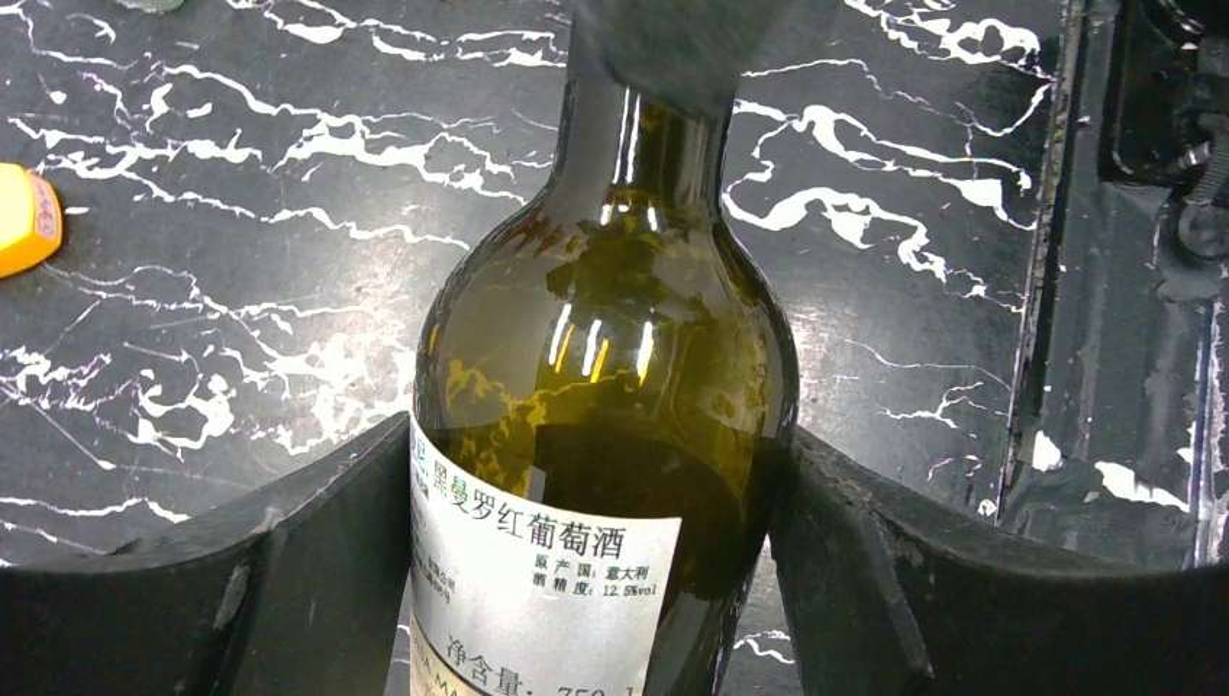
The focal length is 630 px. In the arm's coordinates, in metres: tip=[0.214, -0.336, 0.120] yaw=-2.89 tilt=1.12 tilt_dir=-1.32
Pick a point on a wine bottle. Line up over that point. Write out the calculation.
Wine bottle: at (607, 376)
Where the gripper would land: (593, 428)
Error right in the picture ≈ 0.002 m
Error up in the picture ≈ 0.000 m
Picture right, in the arm's axes = (cos(yaw), sin(yaw)) = (cos(-2.89), sin(-2.89)) = (-0.969, -0.249)
Picture up, in the arm's axes = (-sin(yaw), cos(yaw)) = (0.249, -0.969)
Move = error right × picture right + error up × picture up = 0.002 × (-0.969, -0.249) + 0.000 × (0.249, -0.969) = (-0.002, 0.000) m
New position = tip + move = (0.214, -0.336) + (-0.002, 0.000) = (0.212, -0.336) m
Length of the move = √((-0.002)² + 0.000²) = 0.002 m
Already lined up (within 0.02 m)? 0.002 < 0.02, so yes
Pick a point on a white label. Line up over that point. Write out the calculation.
White label: at (539, 579)
Where the gripper would land: (593, 428)
Error right in the picture ≈ -0.007 m
Error up in the picture ≈ -0.029 m
Picture right, in the arm's axes = (cos(yaw), sin(yaw)) = (cos(-2.89), sin(-2.89)) = (-0.969, -0.249)
Picture up, in the arm's axes = (-sin(yaw), cos(yaw)) = (0.249, -0.969)
Move = error right × picture right + error up × picture up = -0.007 × (-0.969, -0.249) + (-0.029) × (0.249, -0.969) = (0.000, 0.030) m
New position = tip + move = (0.214, -0.336) + (0.000, 0.030) = (0.214, -0.306) m
Length of the move = √(0.000² + 0.030²) = 0.030 m
Already lined up (within 0.02 m)? 0.030 ≥ 0.02, so no
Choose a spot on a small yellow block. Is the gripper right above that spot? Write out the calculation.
Small yellow block: at (32, 221)
Where the gripper would land: (593, 428)
Error right in the picture ≈ -0.235 m
Error up in the picture ≈ 0.097 m
Picture right, in the arm's axes = (cos(yaw), sin(yaw)) = (cos(-2.89), sin(-2.89)) = (-0.969, -0.249)
Picture up, in the arm's axes = (-sin(yaw), cos(yaw)) = (0.249, -0.969)
Move = error right × picture right + error up × picture up = -0.235 × (-0.969, -0.249) + 0.097 × (0.249, -0.969) = (0.252, -0.035) m
New position = tip + move = (0.214, -0.336) + (0.252, -0.035) = (0.466, -0.371) m
Length of the move = √(0.252² + (-0.035)²) = 0.254 m
Lined up (within 0.02 m)? 0.254 ≥ 0.02, so no
